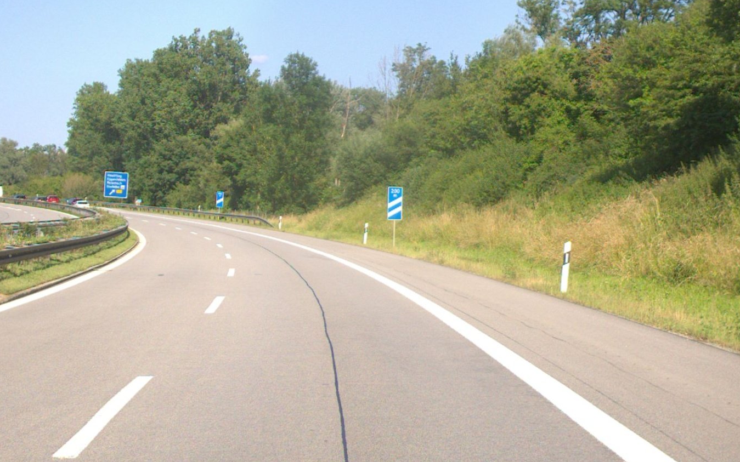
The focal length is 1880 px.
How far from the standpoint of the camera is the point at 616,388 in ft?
54.8

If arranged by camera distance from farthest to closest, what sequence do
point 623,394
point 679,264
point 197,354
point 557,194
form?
point 557,194 > point 679,264 > point 197,354 > point 623,394

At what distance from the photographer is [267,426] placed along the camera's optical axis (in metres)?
13.7

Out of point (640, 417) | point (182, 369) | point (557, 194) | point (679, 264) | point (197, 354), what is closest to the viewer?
point (640, 417)

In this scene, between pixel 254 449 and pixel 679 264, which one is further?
pixel 679 264

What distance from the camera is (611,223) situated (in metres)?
55.6

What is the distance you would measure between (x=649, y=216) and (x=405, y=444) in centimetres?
4003

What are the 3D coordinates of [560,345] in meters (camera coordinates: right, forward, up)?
(2.23, 22.04, -1.33)

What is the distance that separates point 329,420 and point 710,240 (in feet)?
102

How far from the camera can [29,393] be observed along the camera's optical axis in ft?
53.4

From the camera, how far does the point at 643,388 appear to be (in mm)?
16714

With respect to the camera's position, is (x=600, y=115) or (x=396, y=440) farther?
(x=600, y=115)

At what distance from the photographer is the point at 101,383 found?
667 inches

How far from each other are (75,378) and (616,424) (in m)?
6.00

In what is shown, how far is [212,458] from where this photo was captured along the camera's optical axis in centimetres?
1188

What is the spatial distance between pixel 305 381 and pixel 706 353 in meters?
5.63

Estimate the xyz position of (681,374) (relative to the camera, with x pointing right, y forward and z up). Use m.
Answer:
(2.99, 18.07, -1.37)

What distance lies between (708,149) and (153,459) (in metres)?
48.6

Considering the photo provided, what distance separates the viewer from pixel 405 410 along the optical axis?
14.7m

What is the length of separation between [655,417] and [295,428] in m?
2.80

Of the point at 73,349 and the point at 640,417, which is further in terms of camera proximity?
the point at 73,349

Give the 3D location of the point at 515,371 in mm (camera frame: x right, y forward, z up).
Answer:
(1430, 18446, -1373)

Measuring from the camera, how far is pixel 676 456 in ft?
39.2
